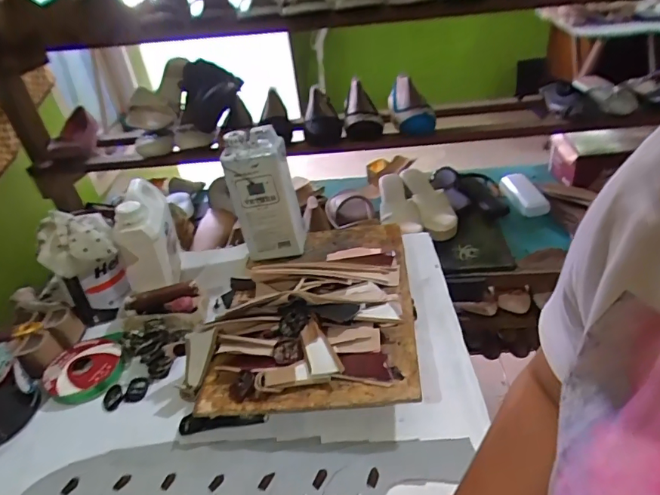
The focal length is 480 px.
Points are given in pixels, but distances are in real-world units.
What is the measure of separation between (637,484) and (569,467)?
0.035m

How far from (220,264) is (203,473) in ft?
1.269

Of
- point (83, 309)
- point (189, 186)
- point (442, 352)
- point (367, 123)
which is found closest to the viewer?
point (442, 352)

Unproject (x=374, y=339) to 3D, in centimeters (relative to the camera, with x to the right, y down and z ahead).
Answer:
(5.4, 10.9, 56.7)

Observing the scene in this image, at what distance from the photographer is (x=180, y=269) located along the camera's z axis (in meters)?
0.837

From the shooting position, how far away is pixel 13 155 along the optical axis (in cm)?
138.6

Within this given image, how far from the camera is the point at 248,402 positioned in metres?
0.534

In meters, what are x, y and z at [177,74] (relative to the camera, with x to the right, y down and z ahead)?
(-0.382, -0.435, 1.194)

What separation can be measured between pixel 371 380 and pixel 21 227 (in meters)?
1.507

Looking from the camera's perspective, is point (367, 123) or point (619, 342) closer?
point (619, 342)

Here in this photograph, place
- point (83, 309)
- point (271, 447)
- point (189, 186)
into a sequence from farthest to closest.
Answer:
1. point (189, 186)
2. point (83, 309)
3. point (271, 447)

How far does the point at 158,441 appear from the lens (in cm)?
56.4

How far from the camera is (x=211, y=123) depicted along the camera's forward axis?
112.6cm

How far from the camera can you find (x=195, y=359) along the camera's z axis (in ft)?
1.984

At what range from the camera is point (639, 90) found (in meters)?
0.892

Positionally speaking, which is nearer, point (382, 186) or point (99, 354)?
point (99, 354)

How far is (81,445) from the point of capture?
572mm

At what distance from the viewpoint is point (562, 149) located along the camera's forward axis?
42.56 inches

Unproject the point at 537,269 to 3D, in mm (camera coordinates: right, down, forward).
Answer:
(418, 43, 959)

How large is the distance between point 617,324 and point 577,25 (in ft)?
6.124

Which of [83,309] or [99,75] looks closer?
[83,309]

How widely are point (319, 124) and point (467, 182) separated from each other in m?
0.448

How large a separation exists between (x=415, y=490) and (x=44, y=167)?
998 millimetres
